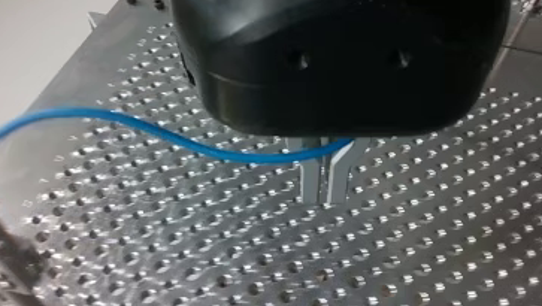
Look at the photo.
[request] What distance is pixel <232, 288> from the camera at? Give it in inches.
[reply] Roughly 10.8 inches
[request] quick q: pixel <539, 127> farther from cam than pixel <478, 238>?
[reply] Yes
[request] Which is farther out, pixel <141, 264> or pixel <0, 60>?
[reply] Pixel <0, 60>
[request] What depth does the camera see pixel <193, 184> at? Give it in inches.
[reply] Roughly 12.7 inches
[request] Guess how far pixel <138, 153> is from the lens. Give it in inches.
[reply] Roughly 13.3 inches
[request] What distance is there between pixel <232, 288> and pixel <478, 238>? Give it in inches.
[reply] Roughly 6.6 inches
